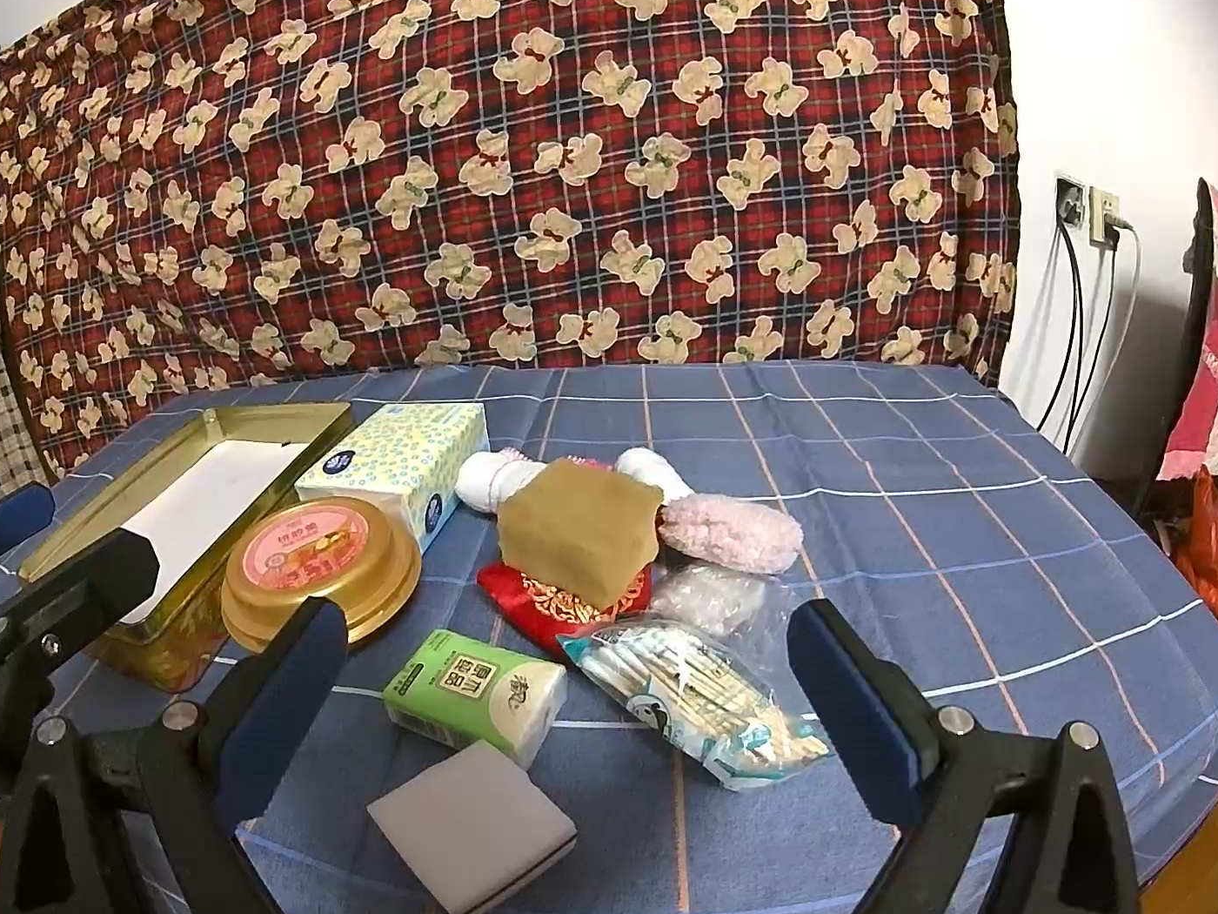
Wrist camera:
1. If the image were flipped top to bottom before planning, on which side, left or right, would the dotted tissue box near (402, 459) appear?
Left.
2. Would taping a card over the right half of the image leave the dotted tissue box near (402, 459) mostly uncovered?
Yes.
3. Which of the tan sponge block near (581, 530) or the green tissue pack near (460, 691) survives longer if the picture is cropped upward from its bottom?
The tan sponge block.
